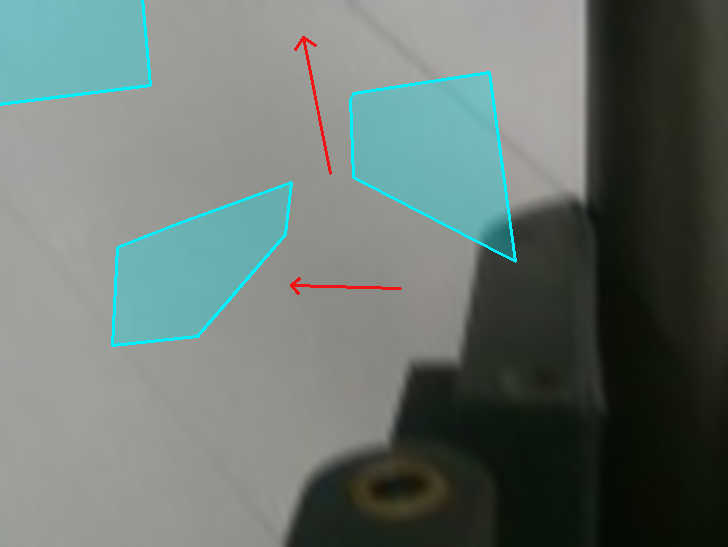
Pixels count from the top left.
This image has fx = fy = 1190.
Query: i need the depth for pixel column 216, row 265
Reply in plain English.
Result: From the viewpoint of this photo, pixel column 216, row 265 is 26.1 centimeters away.
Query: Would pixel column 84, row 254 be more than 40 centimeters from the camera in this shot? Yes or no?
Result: no
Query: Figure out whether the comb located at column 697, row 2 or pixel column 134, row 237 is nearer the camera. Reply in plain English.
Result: In the depth comparison of pixel column 134, row 237 and the comb located at column 697, row 2, the closer one is the comb located at column 697, row 2.
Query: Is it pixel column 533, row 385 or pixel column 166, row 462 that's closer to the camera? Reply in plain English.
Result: Looking at pixel column 533, row 385 and pixel column 166, row 462, what sits nearer the lens is pixel column 533, row 385.
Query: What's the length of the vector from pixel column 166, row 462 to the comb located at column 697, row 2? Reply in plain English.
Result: Between pixel column 166, row 462 and the comb located at column 697, row 2, the distance is 17.4 centimeters.
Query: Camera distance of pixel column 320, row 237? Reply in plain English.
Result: The depth at pixel column 320, row 237 is 26.1 centimeters.
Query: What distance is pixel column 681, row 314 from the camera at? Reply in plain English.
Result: Along the camera's viewing axis, pixel column 681, row 314 is 8.3 centimeters out.
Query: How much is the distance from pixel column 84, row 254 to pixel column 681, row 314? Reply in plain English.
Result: The distance of pixel column 84, row 254 from pixel column 681, row 314 is about 20.0 centimeters.
